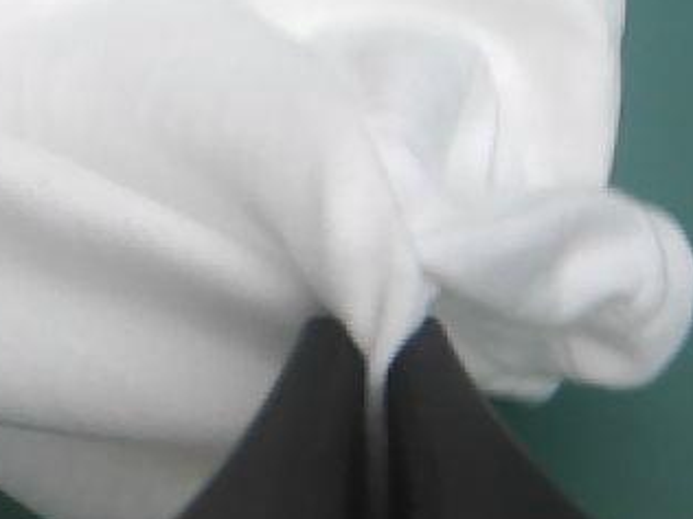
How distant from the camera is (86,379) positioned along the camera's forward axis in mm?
150

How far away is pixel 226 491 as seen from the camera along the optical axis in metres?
0.087

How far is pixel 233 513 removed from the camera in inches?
3.28

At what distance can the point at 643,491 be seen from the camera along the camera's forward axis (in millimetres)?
227

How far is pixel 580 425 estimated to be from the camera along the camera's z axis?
228mm

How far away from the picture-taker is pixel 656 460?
0.227 meters

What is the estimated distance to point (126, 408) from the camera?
0.489 ft
